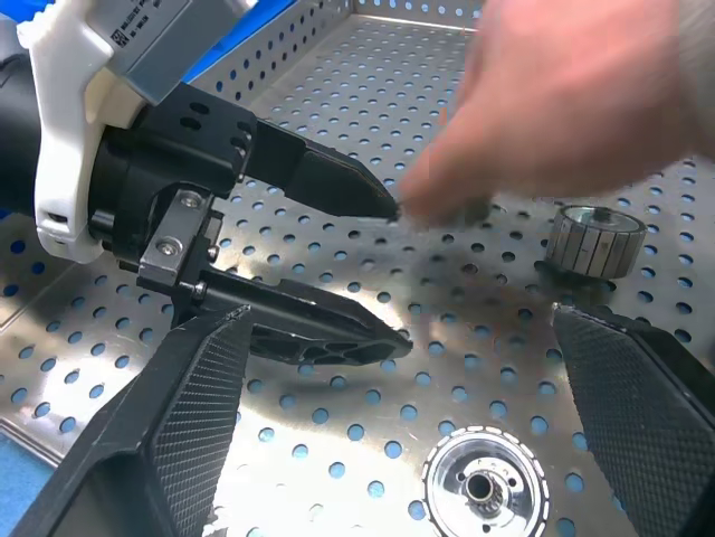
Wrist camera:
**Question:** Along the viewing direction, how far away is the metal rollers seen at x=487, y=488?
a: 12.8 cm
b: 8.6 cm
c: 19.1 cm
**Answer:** a

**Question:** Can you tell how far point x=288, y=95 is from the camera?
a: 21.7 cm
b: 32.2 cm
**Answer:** b

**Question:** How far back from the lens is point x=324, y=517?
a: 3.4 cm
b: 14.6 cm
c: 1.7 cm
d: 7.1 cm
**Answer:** b

